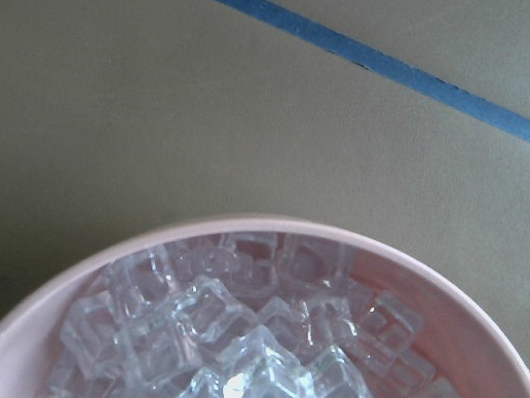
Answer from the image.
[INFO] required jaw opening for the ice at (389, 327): 1.1 inches
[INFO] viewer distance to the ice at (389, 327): 7.7 inches
